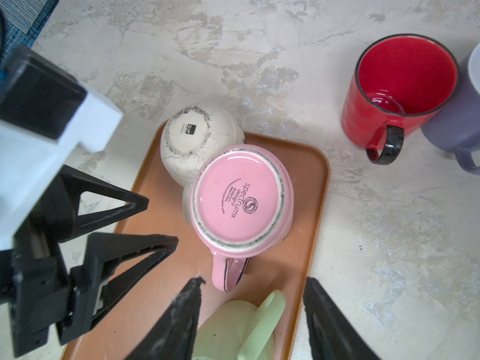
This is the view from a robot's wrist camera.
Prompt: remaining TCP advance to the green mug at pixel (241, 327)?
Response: 0.045 meters

